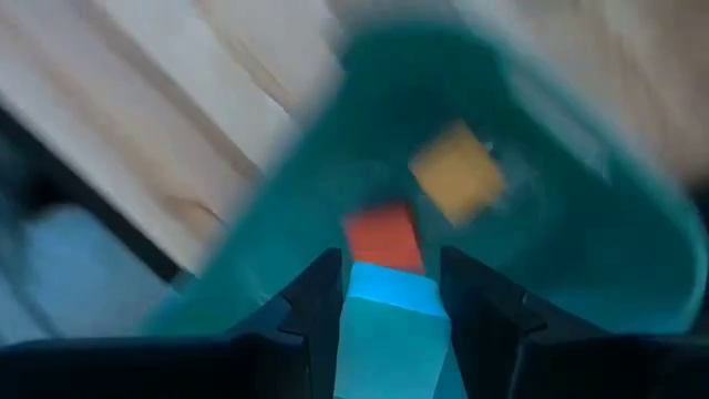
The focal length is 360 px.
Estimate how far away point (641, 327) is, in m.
0.120
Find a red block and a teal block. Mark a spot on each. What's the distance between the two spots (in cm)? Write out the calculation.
Red block: at (382, 235), depth ~ 17.4 cm
Teal block: at (393, 334), depth ~ 8.8 cm
Difference across the image ~ 1.6 cm
Depth difference = 17.4 - 8.8 = 8.6 cm
Total distance = sqrt(difference across the image**2 + depth difference**2) = sqrt(1.6**2 + 8.6**2) = 8.7 cm
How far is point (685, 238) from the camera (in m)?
0.107
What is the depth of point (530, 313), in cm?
6.5
